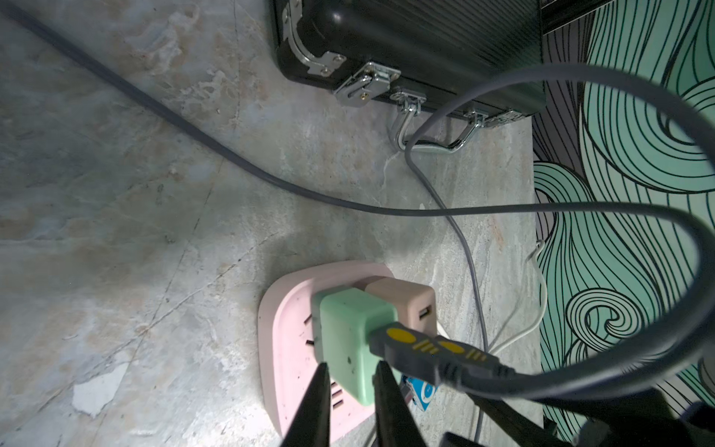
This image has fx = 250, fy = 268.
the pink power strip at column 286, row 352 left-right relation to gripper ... left
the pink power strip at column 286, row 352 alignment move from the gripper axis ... left by 36mm, down by 30mm
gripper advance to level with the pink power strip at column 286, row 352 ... 31mm
